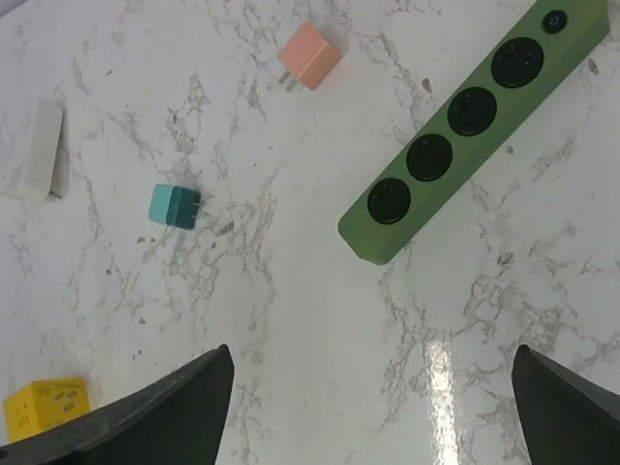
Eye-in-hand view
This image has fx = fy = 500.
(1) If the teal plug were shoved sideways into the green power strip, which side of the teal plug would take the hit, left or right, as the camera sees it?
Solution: right
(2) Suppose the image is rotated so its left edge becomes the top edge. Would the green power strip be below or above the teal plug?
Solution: below
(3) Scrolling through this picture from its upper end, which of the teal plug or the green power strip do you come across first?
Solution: the green power strip
